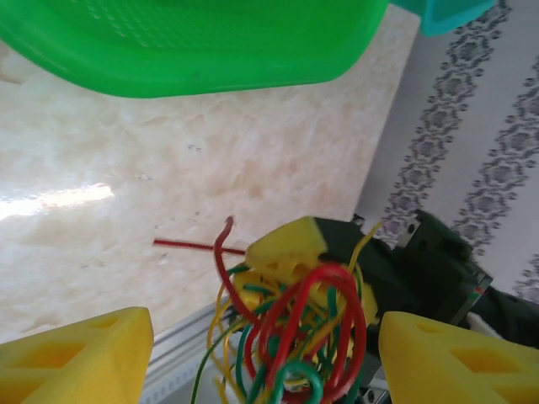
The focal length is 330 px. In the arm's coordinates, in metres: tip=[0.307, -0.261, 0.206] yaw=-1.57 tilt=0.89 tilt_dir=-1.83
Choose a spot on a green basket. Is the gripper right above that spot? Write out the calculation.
Green basket: at (128, 48)
Where the gripper would land: (19, 135)
Error right in the image ~ 0.031 m
Error up in the image ~ 0.055 m
Image right, in the arm's axes = (cos(yaw), sin(yaw)) = (cos(-1.57), sin(-1.57)) = (0.001, -1.000)
Image up, in the arm's axes = (-sin(yaw), cos(yaw)) = (1.000, 0.001)
Move = error right * image right + error up * image up = 0.031 * (0.001, -1.000) + 0.055 * (1.000, 0.001) = (0.055, -0.031) m
Goal = tip + move = (0.307, -0.261) + (0.055, -0.031) = (0.362, -0.292) m
Length of the move = sqrt(0.055**2 + (-0.031)**2) = 0.063 m
Lined up (within 0.02 m)? 0.063 >= 0.02, so no
